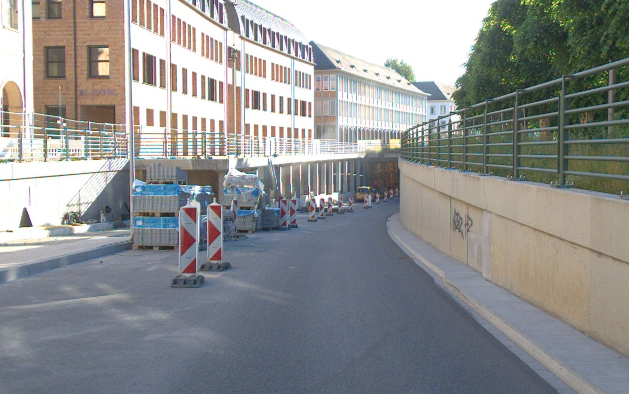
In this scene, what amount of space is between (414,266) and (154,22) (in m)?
44.5

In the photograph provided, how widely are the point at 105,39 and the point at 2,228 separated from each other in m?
26.8

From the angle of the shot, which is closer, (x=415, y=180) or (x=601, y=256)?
(x=601, y=256)

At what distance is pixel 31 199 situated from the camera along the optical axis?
26524 millimetres

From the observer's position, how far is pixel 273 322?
8.33 metres

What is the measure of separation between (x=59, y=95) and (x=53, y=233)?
2491cm

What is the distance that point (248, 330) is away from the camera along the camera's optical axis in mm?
7781

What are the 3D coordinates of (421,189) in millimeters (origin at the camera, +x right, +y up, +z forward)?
(3256, 206, 22126)

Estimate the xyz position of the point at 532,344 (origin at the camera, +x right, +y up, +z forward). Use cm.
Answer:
(209, -134, 698)

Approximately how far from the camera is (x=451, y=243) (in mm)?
15766

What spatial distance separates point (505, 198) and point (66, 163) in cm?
2279

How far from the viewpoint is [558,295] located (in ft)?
26.4

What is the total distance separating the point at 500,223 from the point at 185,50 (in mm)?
54597

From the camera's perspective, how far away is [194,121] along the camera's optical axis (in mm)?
66211

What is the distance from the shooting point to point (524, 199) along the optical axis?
30.8 ft

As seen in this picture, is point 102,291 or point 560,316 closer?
point 560,316

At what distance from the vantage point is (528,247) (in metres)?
9.19

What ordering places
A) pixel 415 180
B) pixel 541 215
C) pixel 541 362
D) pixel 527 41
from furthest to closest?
pixel 527 41 → pixel 415 180 → pixel 541 215 → pixel 541 362

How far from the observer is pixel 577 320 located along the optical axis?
7.43m

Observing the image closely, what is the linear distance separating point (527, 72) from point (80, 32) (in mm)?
29623

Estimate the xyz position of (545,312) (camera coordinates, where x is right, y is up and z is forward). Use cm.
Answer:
(261, -125, 824)

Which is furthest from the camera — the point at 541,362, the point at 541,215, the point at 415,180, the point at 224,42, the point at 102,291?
the point at 224,42

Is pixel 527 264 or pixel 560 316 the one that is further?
pixel 527 264
